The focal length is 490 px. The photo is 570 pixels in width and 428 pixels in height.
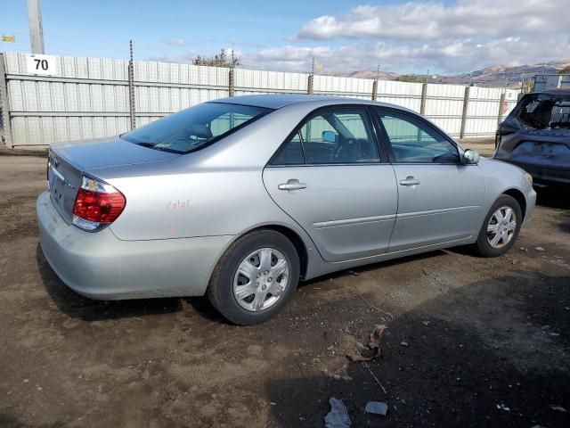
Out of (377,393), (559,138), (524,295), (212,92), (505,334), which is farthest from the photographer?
(212,92)

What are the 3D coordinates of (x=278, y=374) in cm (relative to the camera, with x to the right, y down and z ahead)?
(-4, 95, 292)

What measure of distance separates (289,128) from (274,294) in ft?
3.90

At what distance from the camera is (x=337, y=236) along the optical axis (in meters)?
3.76

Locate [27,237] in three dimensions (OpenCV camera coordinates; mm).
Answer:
(-2676, 245, 5117)

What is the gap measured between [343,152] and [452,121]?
18692mm

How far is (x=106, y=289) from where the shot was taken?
2.93 metres

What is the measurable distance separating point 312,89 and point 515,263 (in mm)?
12164

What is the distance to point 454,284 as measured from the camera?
4422 millimetres

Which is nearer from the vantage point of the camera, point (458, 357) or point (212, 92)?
point (458, 357)

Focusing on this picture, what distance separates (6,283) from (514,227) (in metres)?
4.85

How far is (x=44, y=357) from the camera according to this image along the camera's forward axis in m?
2.99

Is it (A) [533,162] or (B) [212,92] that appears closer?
(A) [533,162]

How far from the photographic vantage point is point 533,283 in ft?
14.7

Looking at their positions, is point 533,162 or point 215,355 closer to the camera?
point 215,355

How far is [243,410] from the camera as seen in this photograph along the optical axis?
259 centimetres

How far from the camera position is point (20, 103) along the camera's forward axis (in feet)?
38.7

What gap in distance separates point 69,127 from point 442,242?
10.8 m

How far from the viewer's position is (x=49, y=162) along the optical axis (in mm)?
3828

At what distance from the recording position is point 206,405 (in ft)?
8.61

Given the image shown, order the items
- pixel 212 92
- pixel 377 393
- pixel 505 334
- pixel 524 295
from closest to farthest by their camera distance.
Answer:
1. pixel 377 393
2. pixel 505 334
3. pixel 524 295
4. pixel 212 92

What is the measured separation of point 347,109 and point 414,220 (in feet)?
3.64

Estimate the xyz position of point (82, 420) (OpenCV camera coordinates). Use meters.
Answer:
(-1.01, 1.03, 2.46)
